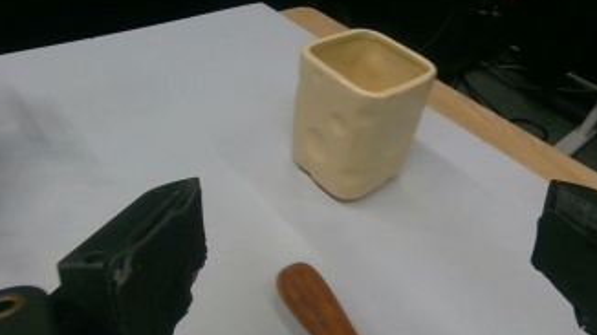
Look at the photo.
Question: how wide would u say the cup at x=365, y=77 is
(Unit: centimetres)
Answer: 9.7

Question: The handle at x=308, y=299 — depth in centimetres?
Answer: 25.2

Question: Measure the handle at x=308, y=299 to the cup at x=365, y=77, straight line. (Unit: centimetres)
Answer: 19.1

